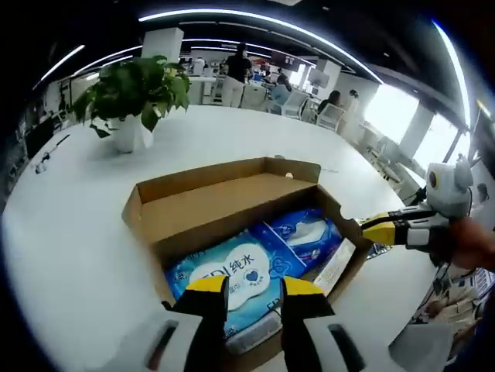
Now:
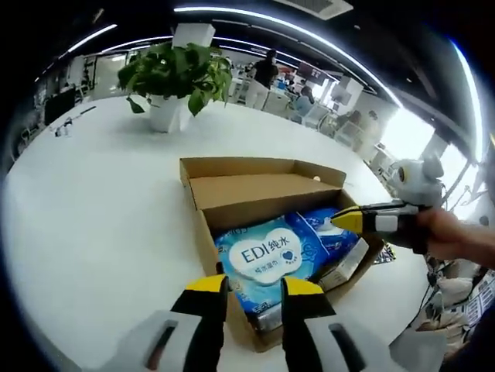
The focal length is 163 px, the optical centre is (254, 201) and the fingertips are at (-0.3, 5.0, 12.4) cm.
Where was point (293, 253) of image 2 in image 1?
[258, 272]
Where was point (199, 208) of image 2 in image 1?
[148, 242]
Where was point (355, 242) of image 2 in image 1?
[337, 246]
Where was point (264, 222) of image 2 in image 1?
[225, 241]
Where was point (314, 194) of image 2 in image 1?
[284, 197]
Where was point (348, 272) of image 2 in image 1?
[329, 284]
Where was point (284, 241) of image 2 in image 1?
[247, 259]
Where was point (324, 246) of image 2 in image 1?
[299, 257]
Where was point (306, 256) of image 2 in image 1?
[276, 273]
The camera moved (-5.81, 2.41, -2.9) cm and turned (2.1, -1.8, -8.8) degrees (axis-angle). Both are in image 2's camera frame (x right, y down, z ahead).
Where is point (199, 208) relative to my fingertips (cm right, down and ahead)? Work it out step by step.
Same point in image 1: (148, 242)
Lens distortion: too large to triangulate
Estimated depth ≈ 17.3 cm
Right of the camera ≈ -6.1 cm
Down from the camera ≈ 0.8 cm
From the fingertips = (right, down, depth) − fingertips = (-6.1, 0.8, 17.3) − (-0.3, 5.0, 12.4) = (-5.8, -4.2, 4.9) cm
Between the fingers? no
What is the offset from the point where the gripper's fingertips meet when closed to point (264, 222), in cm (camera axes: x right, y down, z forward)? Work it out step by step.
Same point in image 1: (225, 241)
Lens distortion: small
Without the rotation = (225, 241) rotated by (-2.1, 1.8, 8.8) degrees = (224, 243)
Disparity in x = 224 − 264 = -40 px
Pixels from centre = 224 − 254 = -30 px
Depth = (focal length × move right − pixels from centre × move ahead) / disparity = (163 × (-5.81) − (-30) × (-2.9)) / (-40) = (-947.03 − 87) / (-40) = -1034.03 / (-40) = 25.9 cm
Right of the camera = (x − centre x) × depth / focal length = (264 − 254) × 25.9 / 163 = 1.6 cm
Down from the camera = (y − centre y) × depth / focal length = (222 − 201) × 25.9 / 163 = 3.3 cm
From the fingertips = (right, down, depth) − fingertips = (1.6, 3.3, 25.9) − (-0.3, 5.0, 12.4) = (1.9, -1.7, 13.5) cm
Between the fingers? no
